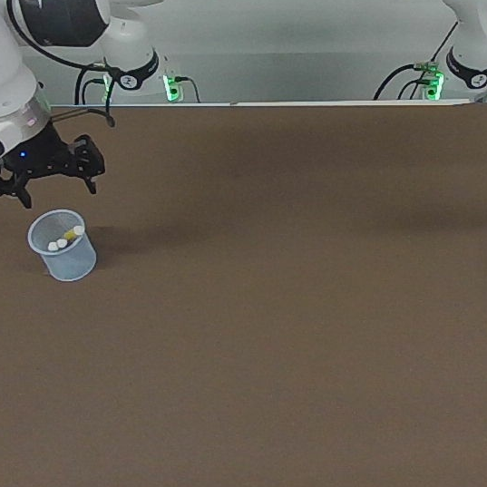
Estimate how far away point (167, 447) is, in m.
0.827
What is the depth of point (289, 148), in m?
1.172
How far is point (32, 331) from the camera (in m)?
0.927
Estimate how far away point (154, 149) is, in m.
1.163
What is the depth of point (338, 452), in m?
0.828
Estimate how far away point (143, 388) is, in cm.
87.8
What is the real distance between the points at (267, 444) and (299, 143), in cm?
59.6
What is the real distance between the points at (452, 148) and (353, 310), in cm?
43.2
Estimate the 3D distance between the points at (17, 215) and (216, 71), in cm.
105.3
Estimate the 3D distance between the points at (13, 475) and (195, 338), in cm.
31.4
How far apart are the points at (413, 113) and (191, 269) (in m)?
0.587
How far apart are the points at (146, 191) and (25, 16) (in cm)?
51.5
